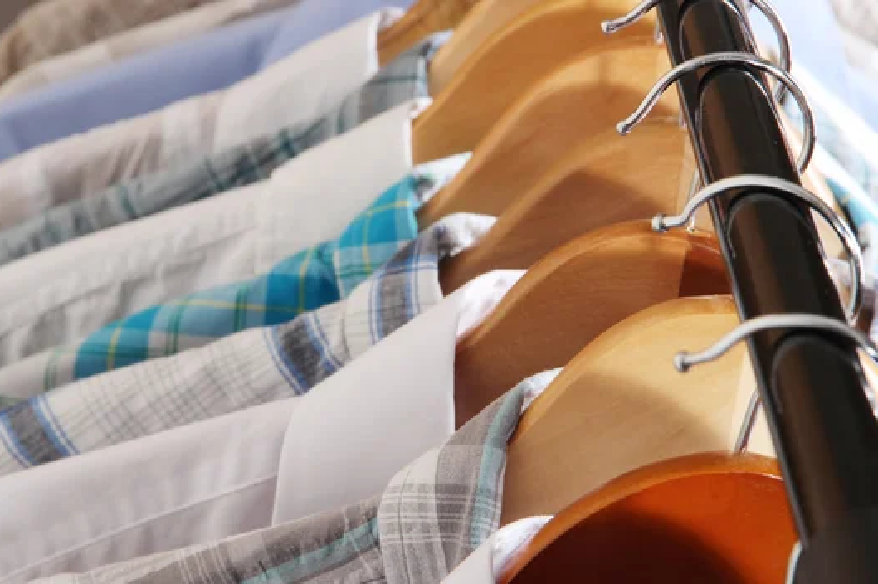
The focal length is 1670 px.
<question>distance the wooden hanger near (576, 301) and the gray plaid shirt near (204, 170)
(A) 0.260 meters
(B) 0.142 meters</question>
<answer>A</answer>
